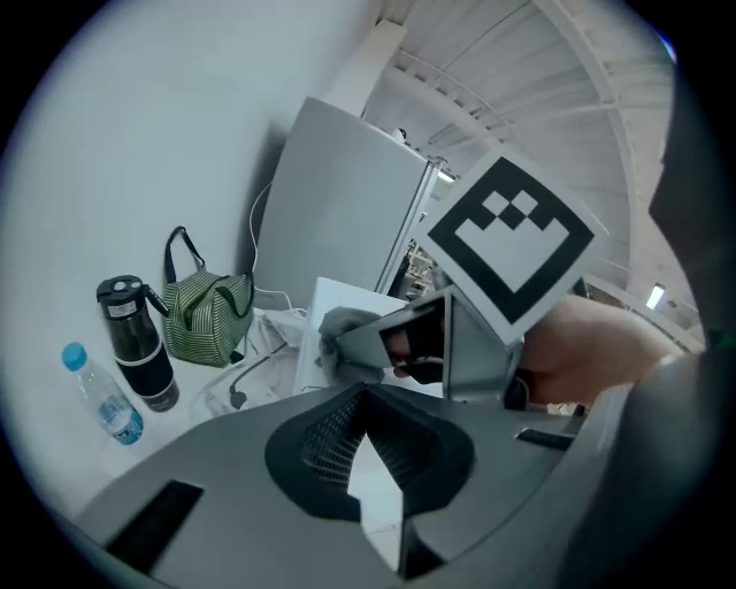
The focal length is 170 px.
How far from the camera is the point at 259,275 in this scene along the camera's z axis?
0.60 metres

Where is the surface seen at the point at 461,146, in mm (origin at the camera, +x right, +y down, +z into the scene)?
(1348, -2077, 1901)

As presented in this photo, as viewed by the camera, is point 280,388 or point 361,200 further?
point 361,200

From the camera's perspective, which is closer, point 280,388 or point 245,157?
point 280,388

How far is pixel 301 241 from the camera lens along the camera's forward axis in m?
0.59

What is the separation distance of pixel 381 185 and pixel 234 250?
0.60 metres

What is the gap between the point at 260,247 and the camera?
1.825 feet

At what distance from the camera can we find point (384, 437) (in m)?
0.06

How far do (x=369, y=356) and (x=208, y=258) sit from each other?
56.8cm

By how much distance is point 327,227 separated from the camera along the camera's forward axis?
0.60m

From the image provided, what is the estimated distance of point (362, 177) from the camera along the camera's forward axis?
55.6 centimetres

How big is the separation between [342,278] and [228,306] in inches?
17.79

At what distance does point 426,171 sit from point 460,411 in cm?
78.1

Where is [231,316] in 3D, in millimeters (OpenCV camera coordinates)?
(-299, 59, 322)

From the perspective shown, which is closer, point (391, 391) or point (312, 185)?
point (391, 391)

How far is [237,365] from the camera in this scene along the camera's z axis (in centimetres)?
30.1

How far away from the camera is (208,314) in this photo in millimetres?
264
